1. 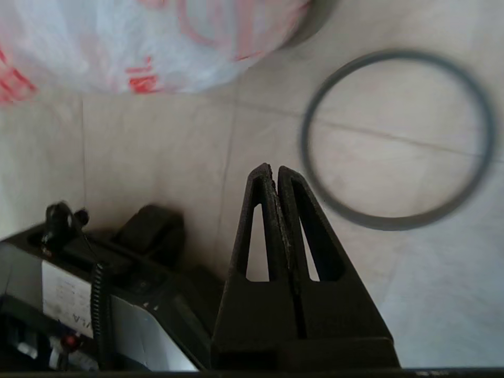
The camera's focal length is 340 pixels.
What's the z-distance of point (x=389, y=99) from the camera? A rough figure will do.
0.46 m.
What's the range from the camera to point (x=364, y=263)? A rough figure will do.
0.55 m.
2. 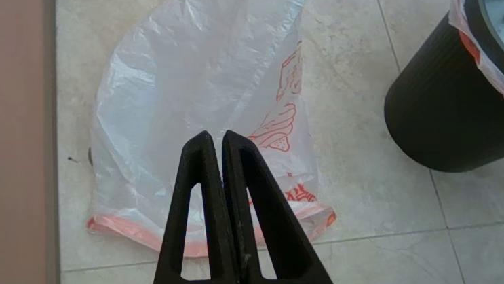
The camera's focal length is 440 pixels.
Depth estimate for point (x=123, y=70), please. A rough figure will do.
0.60 m.
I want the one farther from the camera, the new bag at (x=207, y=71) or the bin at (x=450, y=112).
The bin.
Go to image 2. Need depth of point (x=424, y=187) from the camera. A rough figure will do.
0.78 m.
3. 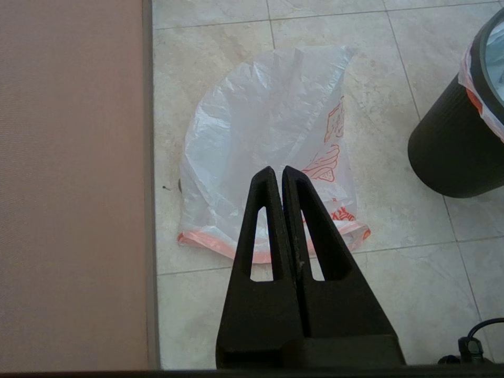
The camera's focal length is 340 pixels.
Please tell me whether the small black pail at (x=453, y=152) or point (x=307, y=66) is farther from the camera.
The small black pail at (x=453, y=152).
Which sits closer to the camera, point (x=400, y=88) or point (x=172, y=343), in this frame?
Point (x=172, y=343).
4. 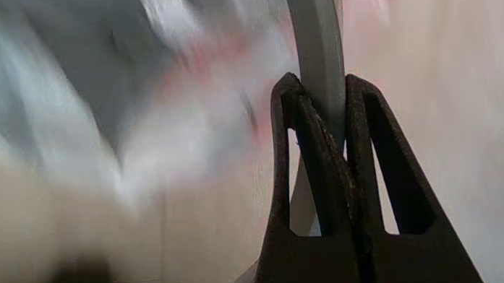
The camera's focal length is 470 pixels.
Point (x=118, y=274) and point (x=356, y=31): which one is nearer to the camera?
Point (x=356, y=31).
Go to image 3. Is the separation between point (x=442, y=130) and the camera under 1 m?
Yes.
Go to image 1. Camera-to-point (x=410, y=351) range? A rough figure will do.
0.57 m.
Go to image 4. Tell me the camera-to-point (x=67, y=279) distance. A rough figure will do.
0.65 m.
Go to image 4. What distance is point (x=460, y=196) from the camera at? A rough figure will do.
0.57 m.
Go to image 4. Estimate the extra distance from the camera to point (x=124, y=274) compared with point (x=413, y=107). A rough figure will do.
0.11 m.
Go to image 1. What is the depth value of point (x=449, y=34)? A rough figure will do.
0.41 m.
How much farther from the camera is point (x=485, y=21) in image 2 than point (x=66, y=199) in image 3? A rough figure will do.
0.17 m.
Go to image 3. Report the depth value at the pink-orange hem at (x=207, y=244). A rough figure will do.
0.60 m.
